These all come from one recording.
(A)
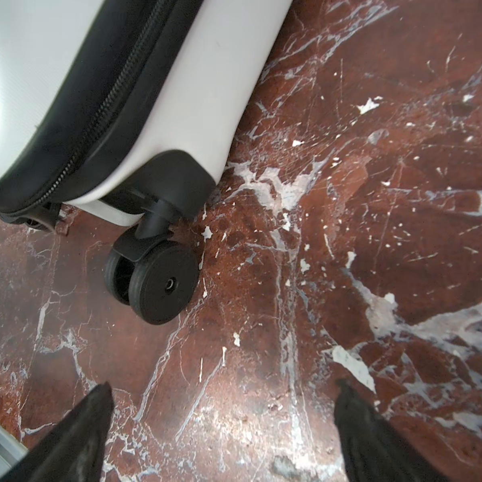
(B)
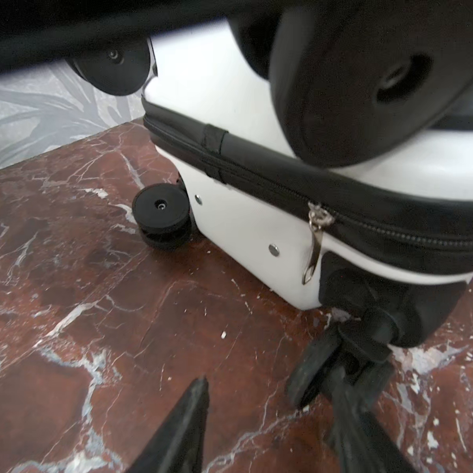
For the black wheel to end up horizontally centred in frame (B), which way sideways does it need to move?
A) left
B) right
A
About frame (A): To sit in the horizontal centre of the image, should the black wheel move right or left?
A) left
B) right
B
